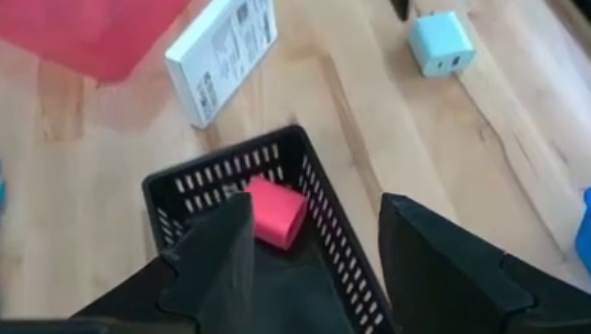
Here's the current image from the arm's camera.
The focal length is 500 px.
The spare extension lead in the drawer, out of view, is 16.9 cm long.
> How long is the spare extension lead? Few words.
16.9 cm
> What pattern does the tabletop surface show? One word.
Woodgrain
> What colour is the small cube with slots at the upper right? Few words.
Light blue
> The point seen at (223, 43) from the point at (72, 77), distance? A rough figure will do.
About 0.16 m.
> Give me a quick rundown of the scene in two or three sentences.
Two gripper fingers are reaching toward a basket on a tabletop, with a reddish-pink block inside it. A white box stands behind the basket and a small cube with port-like slots sits off to the upper right. Other items are only partly visible at the edges of the view.
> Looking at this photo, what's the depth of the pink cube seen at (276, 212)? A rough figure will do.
About 0.33 m.
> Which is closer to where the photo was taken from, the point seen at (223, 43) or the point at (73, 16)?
The point seen at (223, 43) is closest.
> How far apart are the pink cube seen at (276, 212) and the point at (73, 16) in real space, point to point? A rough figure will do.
About 0.32 m, straight-line.
